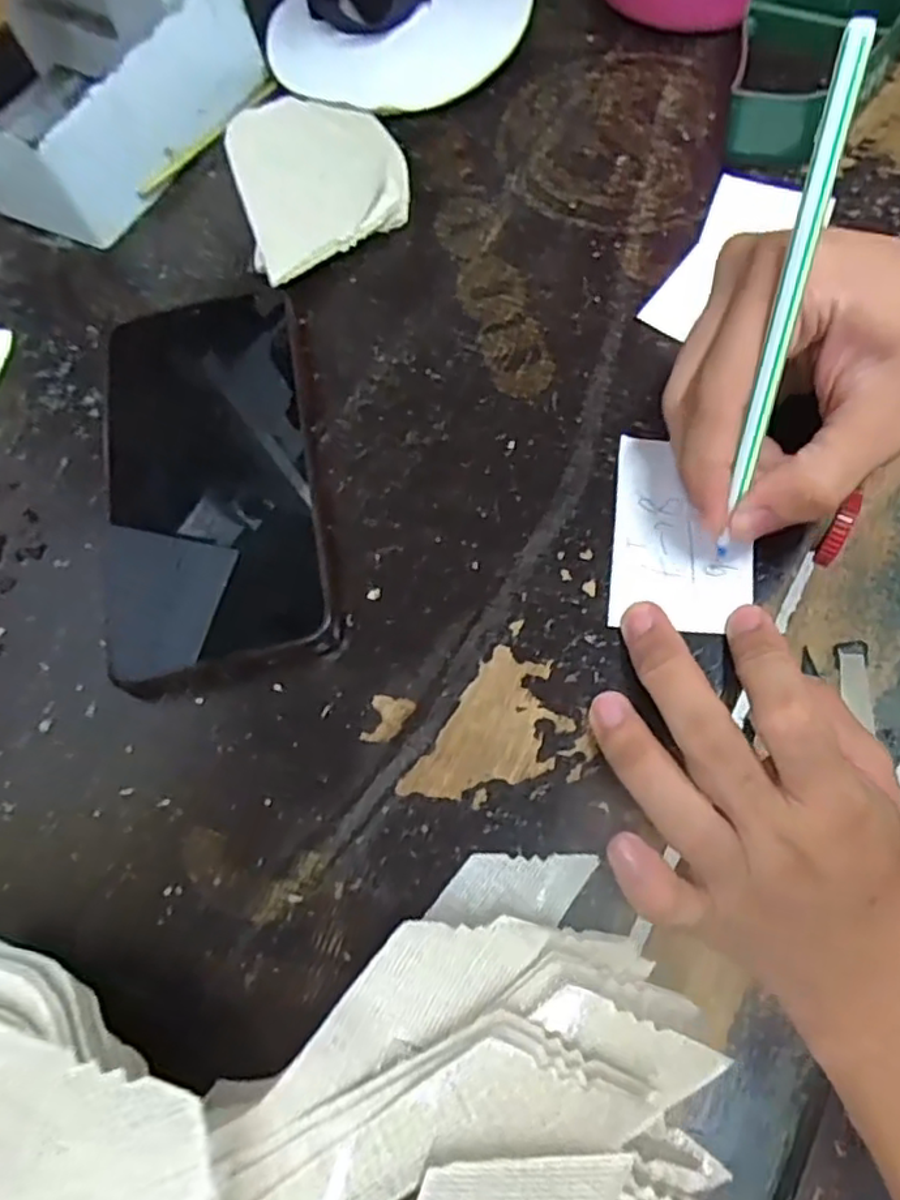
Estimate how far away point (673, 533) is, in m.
0.271
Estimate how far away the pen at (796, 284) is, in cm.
22.1
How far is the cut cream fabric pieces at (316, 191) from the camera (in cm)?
34.7
